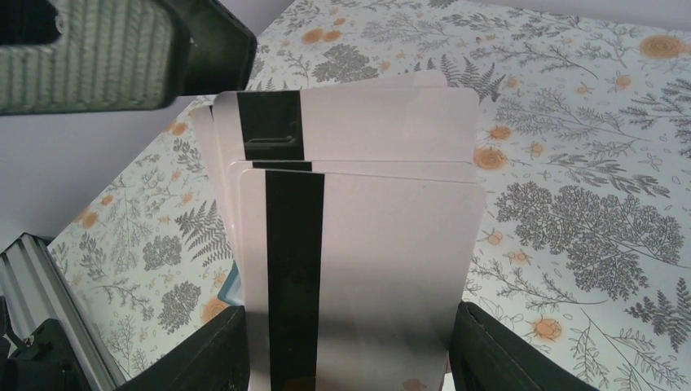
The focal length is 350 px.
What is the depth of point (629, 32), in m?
0.428
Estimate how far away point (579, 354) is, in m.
0.287
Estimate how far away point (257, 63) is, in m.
0.635
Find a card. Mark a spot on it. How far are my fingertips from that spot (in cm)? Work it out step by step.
Where the fingertips would meet: at (354, 323), depth ≈ 9.5 cm
Card: at (358, 240), depth ≈ 8.0 cm
Forward = object depth − fingertip depth = 8.0 − 9.5 = -1.5 cm
Right of the fingertips ≈ 0.1 cm
Down from the fingertips ≈ -2.4 cm
Straight-line distance = √(forward² + right² + down²) = √((-1.5)² + 0.1² + (-2.4)²) = 2.8 cm
